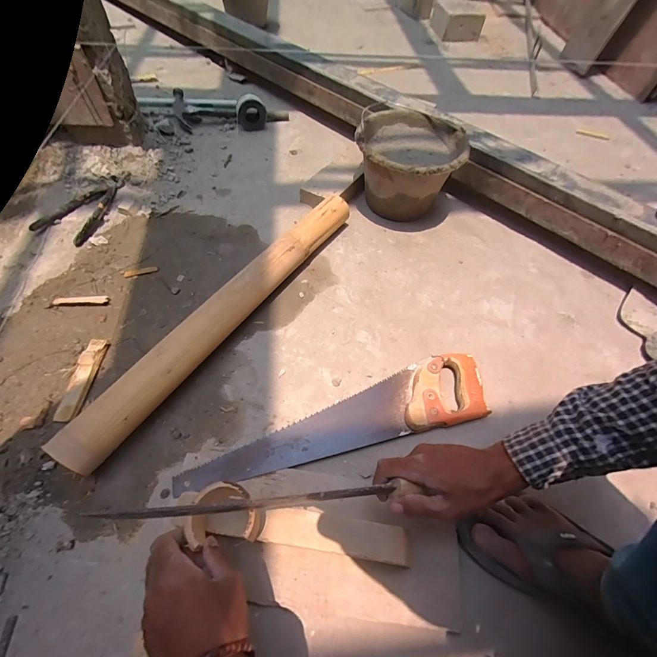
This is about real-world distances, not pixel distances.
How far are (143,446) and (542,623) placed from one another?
22.81 inches

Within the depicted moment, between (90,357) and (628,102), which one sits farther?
(628,102)

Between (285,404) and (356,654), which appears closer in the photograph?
(356,654)

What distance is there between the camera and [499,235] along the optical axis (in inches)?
32.09

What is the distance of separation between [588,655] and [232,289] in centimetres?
68.2

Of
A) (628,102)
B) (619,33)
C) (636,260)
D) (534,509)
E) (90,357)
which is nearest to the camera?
(534,509)

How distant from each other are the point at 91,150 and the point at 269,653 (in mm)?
1087

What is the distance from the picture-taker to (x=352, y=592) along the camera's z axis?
41.7 cm

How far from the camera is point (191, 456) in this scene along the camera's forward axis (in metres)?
0.499

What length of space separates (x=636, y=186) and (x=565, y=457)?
1.053m

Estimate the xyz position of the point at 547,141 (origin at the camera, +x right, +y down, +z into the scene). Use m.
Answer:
(0.693, -0.593, 1.095)

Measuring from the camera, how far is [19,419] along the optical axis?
52.3cm

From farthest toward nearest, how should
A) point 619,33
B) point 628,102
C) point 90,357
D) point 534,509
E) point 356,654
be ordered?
point 619,33 → point 628,102 → point 90,357 → point 534,509 → point 356,654

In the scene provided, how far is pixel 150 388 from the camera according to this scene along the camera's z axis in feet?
1.623

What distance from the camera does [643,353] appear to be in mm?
643

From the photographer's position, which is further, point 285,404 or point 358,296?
point 358,296

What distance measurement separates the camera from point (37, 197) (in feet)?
2.651

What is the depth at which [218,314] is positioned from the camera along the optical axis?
58.2cm

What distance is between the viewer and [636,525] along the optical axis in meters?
0.476

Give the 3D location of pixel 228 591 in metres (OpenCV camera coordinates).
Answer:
(-0.088, 0.230, 0.303)

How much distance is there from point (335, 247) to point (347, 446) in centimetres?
43.5

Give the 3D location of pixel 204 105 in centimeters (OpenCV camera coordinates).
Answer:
(-36.7, -65.9, 102.2)

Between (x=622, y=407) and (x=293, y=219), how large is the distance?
2.246 ft
